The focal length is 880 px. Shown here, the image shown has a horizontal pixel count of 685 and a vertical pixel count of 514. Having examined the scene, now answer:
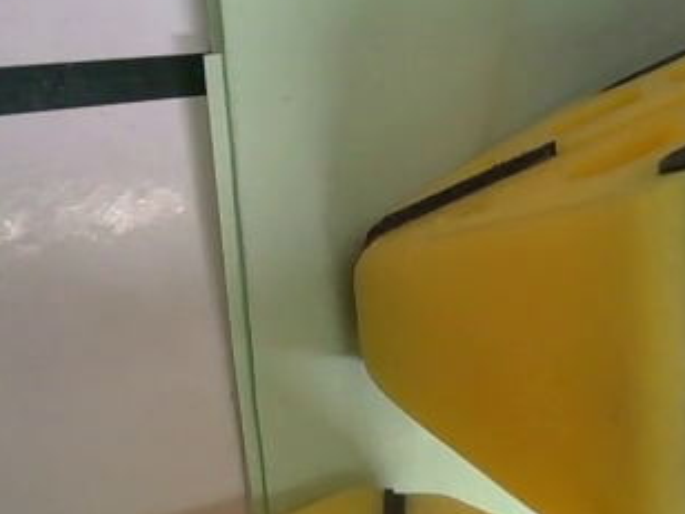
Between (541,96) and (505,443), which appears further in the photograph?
(541,96)

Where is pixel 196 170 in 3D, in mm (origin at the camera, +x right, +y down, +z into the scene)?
(-14, -8, 84)

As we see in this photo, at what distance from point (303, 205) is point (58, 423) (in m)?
0.031

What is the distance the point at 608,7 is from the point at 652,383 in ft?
0.226

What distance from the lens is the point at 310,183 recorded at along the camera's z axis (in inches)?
3.58

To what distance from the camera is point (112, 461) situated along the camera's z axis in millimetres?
81

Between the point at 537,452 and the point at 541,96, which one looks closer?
the point at 537,452

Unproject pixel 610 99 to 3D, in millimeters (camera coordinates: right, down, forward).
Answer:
(30, -18, 98)

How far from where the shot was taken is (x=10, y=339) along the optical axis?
75 mm

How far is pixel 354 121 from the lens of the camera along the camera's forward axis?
9.4 centimetres

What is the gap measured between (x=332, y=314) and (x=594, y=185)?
0.035m

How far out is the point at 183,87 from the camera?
0.083 metres

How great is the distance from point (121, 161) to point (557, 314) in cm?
4.1

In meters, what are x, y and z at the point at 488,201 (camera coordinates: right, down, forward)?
(0.013, -0.005, 0.079)

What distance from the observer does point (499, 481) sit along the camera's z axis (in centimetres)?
7.9

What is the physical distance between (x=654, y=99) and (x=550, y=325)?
0.029 metres

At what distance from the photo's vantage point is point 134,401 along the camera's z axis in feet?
0.269

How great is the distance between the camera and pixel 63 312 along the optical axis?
0.078 m

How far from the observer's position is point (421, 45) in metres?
0.098

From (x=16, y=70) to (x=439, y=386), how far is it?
0.153 feet
